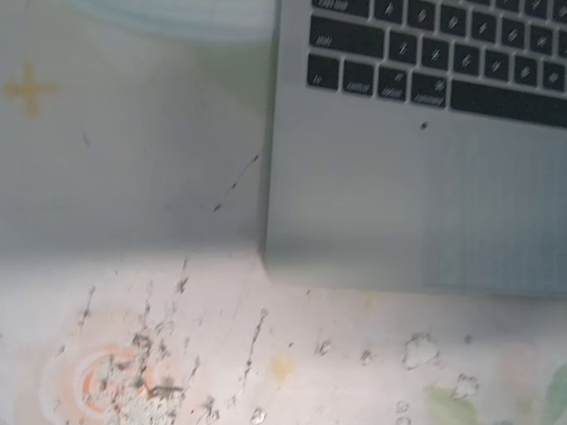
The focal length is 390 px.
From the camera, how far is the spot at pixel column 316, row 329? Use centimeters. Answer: 20.1
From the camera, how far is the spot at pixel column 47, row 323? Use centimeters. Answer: 17.4
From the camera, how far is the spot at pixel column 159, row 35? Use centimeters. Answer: 19.2
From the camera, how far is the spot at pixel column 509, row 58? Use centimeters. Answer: 22.4
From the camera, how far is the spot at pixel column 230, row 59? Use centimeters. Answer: 19.8
